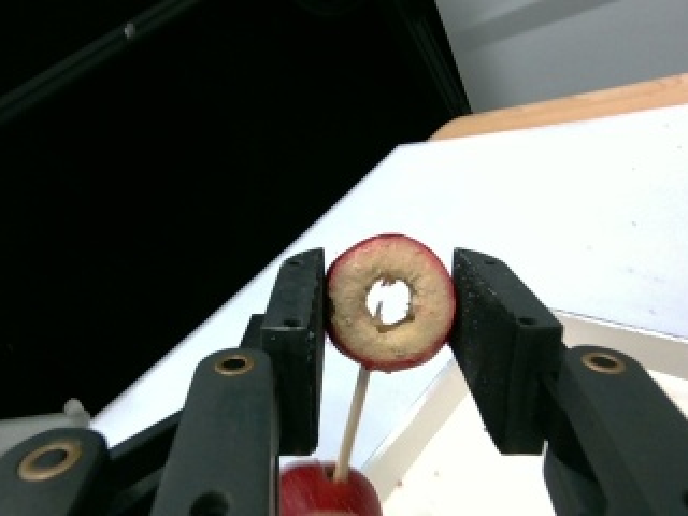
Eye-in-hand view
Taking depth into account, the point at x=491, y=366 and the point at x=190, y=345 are forty-six centimetres apart.
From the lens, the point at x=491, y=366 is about eight centimetres away.
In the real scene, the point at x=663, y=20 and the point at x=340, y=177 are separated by ninety-five centimetres, point to point.
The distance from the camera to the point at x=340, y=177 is one hundred forty-one centimetres.
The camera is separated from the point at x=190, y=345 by fifty centimetres.
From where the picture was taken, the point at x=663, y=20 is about one hundred twenty-two centimetres away.
